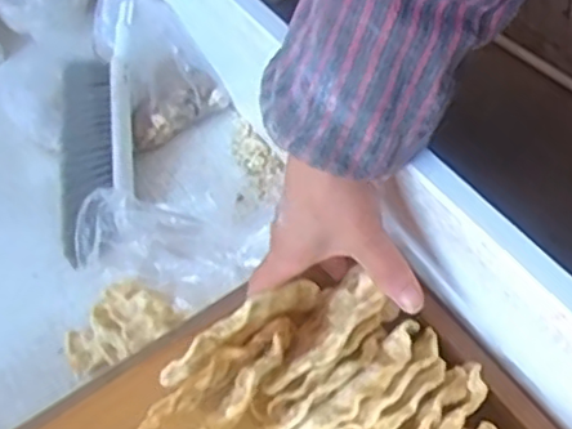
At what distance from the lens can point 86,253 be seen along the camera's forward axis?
2.276 ft

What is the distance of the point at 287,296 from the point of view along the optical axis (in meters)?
0.531

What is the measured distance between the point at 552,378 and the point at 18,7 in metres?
0.716

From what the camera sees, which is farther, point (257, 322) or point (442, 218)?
point (257, 322)

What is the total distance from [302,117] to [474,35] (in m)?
0.108

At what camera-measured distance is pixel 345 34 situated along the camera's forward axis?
0.408 m

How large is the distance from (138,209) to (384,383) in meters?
0.303

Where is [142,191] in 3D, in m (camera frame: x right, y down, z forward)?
(-0.143, -0.024, 0.779)

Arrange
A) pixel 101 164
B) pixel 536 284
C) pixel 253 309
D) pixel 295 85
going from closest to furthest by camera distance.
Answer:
pixel 536 284, pixel 295 85, pixel 253 309, pixel 101 164

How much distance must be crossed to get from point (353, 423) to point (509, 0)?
26.2 cm

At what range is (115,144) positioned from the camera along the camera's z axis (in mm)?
752

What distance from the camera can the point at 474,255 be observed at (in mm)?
440

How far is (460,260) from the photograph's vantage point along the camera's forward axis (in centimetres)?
46.5

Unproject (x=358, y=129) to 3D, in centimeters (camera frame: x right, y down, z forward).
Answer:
(4.2, -4.8, 42.8)

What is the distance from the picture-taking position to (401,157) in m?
0.445

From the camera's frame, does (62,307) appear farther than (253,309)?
Yes

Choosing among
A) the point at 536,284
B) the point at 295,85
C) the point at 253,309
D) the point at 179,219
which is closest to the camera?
the point at 536,284

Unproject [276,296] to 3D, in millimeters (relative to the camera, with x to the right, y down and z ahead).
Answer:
(-6, 56, 520)

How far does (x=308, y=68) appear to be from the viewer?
1.403 ft

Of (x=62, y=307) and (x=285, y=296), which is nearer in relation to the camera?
(x=285, y=296)

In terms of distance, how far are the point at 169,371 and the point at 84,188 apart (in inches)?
11.34

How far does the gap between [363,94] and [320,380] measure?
0.610 ft

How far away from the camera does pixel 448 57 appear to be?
411 mm
